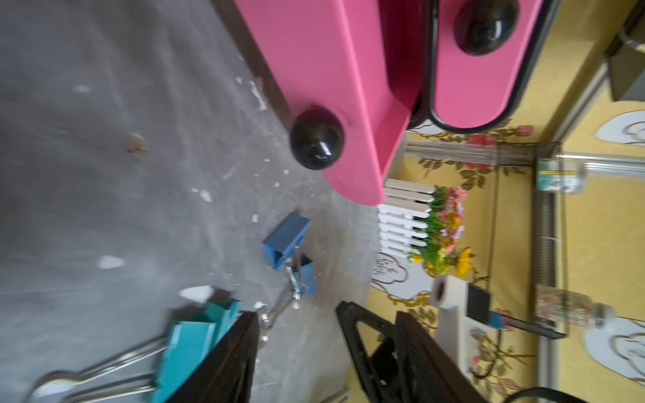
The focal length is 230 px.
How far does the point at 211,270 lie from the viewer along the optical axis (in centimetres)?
17.9

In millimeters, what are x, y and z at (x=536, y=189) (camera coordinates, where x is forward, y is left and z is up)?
(610, -561, 30)

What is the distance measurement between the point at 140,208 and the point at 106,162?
28 mm

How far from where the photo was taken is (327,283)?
38.9 cm

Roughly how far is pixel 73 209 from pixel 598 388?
86.1cm

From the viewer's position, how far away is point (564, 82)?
0.521 metres

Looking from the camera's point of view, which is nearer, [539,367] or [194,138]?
[194,138]

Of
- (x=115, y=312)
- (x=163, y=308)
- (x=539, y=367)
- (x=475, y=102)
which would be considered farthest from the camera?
(x=539, y=367)

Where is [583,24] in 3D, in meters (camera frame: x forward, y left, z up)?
(0.428, -0.492, 0.314)

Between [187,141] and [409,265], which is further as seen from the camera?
[409,265]

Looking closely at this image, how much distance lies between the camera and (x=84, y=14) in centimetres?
9.7

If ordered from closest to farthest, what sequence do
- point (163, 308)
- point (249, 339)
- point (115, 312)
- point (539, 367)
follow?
point (249, 339), point (115, 312), point (163, 308), point (539, 367)

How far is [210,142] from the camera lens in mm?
160

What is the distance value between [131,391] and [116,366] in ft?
0.067

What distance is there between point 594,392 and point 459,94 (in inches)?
27.90

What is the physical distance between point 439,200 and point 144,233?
558 millimetres

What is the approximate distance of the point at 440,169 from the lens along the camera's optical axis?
811 mm

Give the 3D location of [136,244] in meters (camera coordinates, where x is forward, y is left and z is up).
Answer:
(0.131, 0.104, -0.022)

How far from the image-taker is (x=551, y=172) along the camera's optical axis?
581mm

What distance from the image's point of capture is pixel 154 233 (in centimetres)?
13.8

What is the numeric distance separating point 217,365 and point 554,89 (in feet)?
2.633

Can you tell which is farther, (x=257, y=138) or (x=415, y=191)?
(x=415, y=191)

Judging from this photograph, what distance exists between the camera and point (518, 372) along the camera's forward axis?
0.542 m
